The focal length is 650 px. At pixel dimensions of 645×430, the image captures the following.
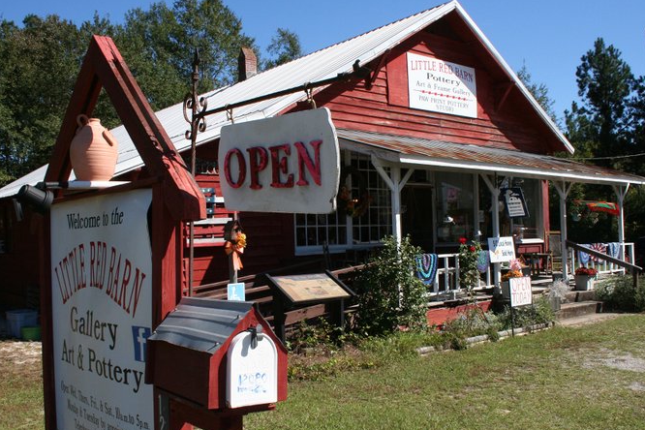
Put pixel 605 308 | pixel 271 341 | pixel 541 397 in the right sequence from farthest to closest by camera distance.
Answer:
1. pixel 605 308
2. pixel 541 397
3. pixel 271 341

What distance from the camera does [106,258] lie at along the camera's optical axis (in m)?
3.45

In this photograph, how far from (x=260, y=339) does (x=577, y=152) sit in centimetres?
4197

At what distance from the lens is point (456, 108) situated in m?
15.5

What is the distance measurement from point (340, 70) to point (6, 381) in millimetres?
7683

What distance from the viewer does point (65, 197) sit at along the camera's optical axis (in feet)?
13.0

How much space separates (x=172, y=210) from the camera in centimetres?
289

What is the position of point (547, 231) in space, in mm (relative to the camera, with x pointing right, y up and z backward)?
(6008, -453, -17215)

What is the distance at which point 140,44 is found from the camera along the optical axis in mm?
39918

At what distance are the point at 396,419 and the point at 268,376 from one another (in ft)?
12.7

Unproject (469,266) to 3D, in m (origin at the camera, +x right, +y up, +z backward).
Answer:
(2.60, -0.92, -11.44)

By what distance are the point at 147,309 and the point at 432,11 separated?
42.0ft

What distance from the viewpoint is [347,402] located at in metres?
6.78

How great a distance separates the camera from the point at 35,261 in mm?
13944

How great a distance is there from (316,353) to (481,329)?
302 centimetres

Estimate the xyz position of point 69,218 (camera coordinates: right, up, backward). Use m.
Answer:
(-1.52, -0.02, -3.89)

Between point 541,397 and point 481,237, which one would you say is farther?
point 481,237

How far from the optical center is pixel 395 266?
1004 centimetres

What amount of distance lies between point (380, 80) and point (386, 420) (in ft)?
30.3

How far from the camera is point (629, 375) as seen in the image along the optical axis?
7763mm

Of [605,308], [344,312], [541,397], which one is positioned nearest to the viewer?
[541,397]
